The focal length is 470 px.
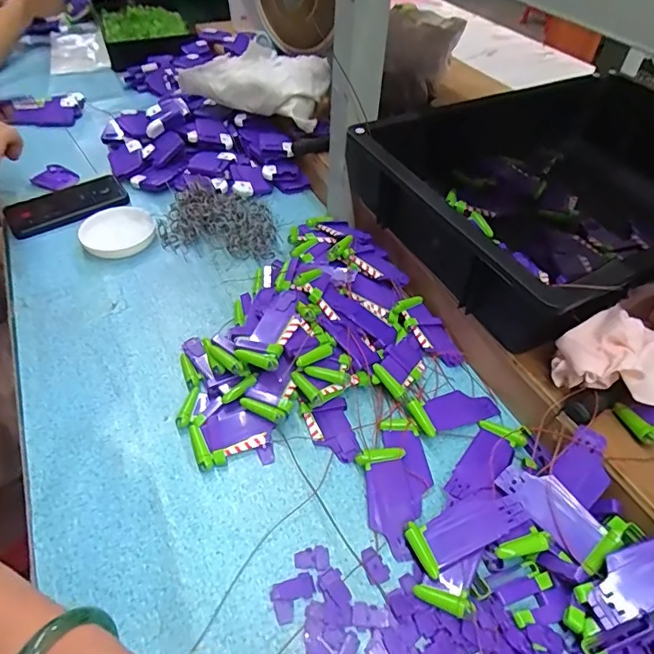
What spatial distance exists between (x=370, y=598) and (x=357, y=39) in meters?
0.49

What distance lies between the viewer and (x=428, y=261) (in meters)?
0.49

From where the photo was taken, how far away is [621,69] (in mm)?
672

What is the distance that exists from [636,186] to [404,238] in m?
0.38

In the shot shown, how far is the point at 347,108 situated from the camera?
20.05 inches

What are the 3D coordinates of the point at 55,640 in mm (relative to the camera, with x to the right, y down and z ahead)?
(-147, 170, 258)

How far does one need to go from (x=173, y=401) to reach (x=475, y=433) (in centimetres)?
29.0

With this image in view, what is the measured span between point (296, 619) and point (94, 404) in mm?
272

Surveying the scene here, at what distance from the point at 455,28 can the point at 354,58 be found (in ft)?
0.94

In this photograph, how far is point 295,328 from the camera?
462 mm

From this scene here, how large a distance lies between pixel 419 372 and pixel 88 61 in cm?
108.2

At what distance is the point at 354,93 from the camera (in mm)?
498

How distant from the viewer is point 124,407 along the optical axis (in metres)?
0.46

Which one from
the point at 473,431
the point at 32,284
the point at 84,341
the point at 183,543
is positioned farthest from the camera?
the point at 32,284

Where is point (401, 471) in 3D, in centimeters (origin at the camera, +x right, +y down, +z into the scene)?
(6.5, 12.6, 41.1)

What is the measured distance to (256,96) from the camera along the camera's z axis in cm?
70.4

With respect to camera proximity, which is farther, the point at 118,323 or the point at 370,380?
the point at 118,323

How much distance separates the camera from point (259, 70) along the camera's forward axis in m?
0.69

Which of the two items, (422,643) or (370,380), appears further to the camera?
(370,380)

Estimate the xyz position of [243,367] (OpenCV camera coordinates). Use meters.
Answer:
(-0.080, 0.039, 0.456)

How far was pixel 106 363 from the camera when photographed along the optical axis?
49.2cm

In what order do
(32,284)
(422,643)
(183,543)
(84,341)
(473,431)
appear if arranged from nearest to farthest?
(422,643) < (183,543) < (473,431) < (84,341) < (32,284)

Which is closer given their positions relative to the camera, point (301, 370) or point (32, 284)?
point (301, 370)
